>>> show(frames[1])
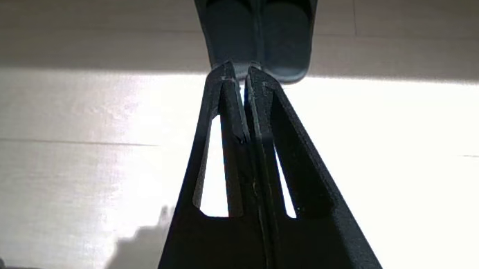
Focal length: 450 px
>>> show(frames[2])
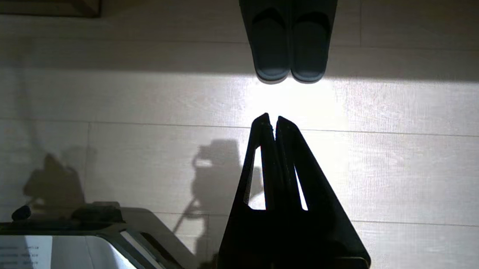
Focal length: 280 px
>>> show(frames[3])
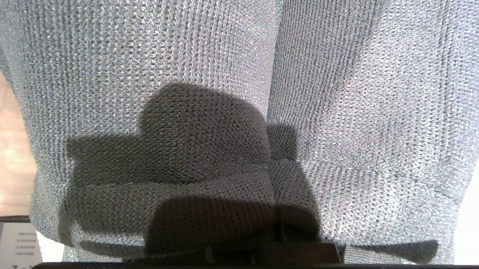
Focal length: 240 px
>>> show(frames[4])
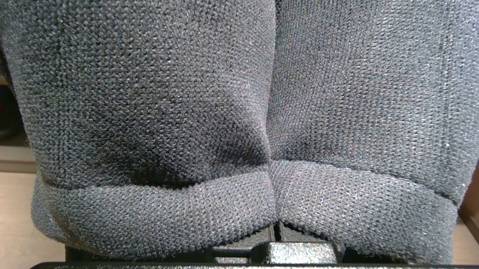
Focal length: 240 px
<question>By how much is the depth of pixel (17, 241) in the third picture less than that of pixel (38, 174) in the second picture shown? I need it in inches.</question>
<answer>10.6 in</answer>
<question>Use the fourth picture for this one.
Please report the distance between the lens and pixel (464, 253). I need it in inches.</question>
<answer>30.0 in</answer>
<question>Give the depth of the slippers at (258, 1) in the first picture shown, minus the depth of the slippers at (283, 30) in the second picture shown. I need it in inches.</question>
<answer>4.6 in</answer>
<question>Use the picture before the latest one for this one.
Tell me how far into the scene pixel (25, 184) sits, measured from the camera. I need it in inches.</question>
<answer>24.8 in</answer>
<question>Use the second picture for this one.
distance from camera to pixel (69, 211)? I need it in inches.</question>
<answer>24.8 in</answer>
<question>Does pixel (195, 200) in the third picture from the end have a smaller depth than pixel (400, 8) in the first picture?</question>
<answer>Yes</answer>
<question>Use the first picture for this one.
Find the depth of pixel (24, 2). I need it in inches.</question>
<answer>28.5 in</answer>
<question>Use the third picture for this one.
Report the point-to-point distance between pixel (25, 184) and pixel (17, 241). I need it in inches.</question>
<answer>13.4 in</answer>
